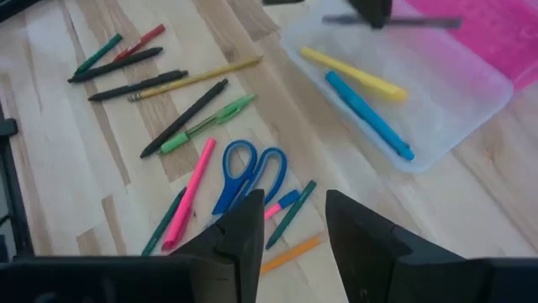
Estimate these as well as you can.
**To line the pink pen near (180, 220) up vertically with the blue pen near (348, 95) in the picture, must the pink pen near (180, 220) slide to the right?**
yes

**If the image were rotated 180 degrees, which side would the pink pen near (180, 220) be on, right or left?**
right

